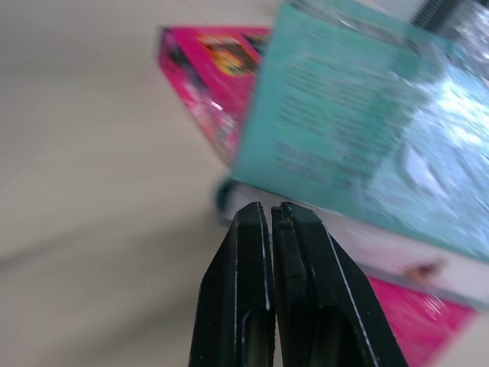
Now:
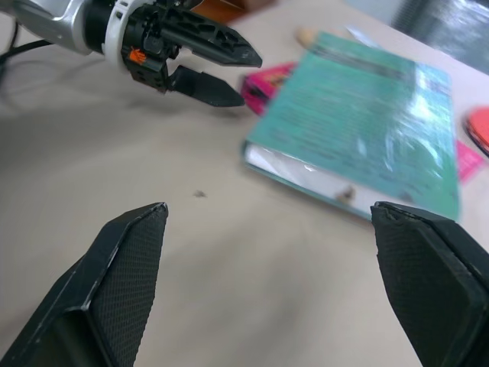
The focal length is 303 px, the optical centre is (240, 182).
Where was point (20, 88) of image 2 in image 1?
out of view
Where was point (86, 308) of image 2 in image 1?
on the gripper
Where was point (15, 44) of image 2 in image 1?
out of view
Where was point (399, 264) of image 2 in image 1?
on the gripper
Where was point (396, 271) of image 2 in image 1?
on the gripper
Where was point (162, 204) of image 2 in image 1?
on the gripper
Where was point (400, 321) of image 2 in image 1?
on the gripper
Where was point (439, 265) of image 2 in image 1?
on the gripper
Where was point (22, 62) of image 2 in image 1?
out of view
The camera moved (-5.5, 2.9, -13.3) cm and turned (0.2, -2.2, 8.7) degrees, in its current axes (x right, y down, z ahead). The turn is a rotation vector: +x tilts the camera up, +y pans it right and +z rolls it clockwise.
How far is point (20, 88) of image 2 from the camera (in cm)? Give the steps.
In image 1: out of view, so can't triangulate
Depth by eye ≈ 26.3 cm
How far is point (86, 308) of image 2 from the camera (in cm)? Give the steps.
In image 1: it moves with the camera, so can't triangulate
Depth by eye ≈ 5.5 cm
